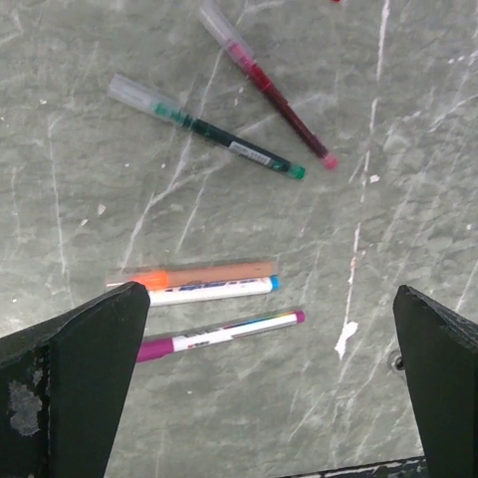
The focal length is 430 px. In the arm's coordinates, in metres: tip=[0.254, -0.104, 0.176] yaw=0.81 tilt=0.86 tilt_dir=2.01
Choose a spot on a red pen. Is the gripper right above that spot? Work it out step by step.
Red pen: at (212, 19)
Spot straight below the gripper: (185, 243)
Error right in the picture ≈ 0.016 m
Error up in the picture ≈ 0.150 m
Picture right, in the arm's axes = (cos(yaw), sin(yaw)) = (cos(0.81), sin(0.81)) = (0.689, 0.724)
Picture up, in the arm's axes = (-sin(yaw), cos(yaw)) = (-0.724, 0.689)
Move = error right · picture right + error up · picture up = 0.016 · (0.689, 0.724) + 0.150 · (-0.724, 0.689) = (-0.098, 0.115) m
Target = tip + move = (0.254, -0.104) + (-0.098, 0.115) = (0.156, 0.011) m
Length of the move = √((-0.098)² + 0.115²) = 0.151 m
Lined up (within 0.02 m)? 0.151 ≥ 0.02, so no
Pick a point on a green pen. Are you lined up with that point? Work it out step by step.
Green pen: at (127, 92)
Spot straight below the gripper: (185, 243)
Error right in the picture ≈ -0.037 m
Error up in the picture ≈ 0.097 m
Picture right, in the arm's axes = (cos(yaw), sin(yaw)) = (cos(0.81), sin(0.81)) = (0.689, 0.724)
Picture up, in the arm's axes = (-sin(yaw), cos(yaw)) = (-0.724, 0.689)
Move = error right · picture right + error up · picture up = -0.037 · (0.689, 0.724) + 0.097 · (-0.724, 0.689) = (-0.096, 0.040) m
Target = tip + move = (0.254, -0.104) + (-0.096, 0.040) = (0.158, -0.064) m
Length of the move = √((-0.096)² + 0.040²) = 0.104 m
Lined up (within 0.02 m)? 0.104 ≥ 0.02, so no
